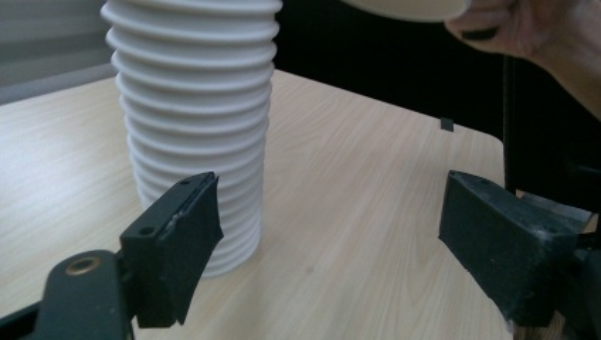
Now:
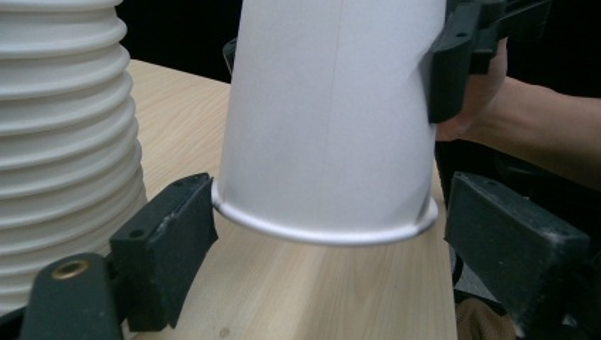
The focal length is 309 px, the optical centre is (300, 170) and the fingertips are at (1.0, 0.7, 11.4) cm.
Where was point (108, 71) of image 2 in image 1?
[256, 81]
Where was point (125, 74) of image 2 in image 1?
[269, 84]
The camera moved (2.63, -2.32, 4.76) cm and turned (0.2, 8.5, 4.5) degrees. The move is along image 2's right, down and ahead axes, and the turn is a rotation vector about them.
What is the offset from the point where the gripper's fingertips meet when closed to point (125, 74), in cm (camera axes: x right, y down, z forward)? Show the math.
In image 1: (269, 84)
Lens distortion: small
Corrected for the turn = (269, 84) rotated by (-0.2, -8.5, -4.5) degrees = (215, 87)
Disparity in x = 215 - 125 = 90 px
Pixels from centre = 215 - 300 = -85 px
Depth = (focal length * move right - pixels from centre * move ahead) / disparity = (309 * 2.63 - (-85) * 4.76) / 90 = (812.67 - (-404.6)) / 90 = 1217.27 / 90 = 13.5 cm
Right of the camera = (x - centre x) * depth / focal length = (125 - 300) * 13.5 / 309 = -7.6 cm
Down from the camera = (y - centre y) * depth / focal length = (74 - 170) * 13.5 / 309 = -4.2 cm
Offset = (right, down, depth) - fingertips = (-7.6, -4.2, 13.5) - (1.0, 0.7, 11.4) = (-8.6, -4.9, 2.1) cm
Between the fingers? no
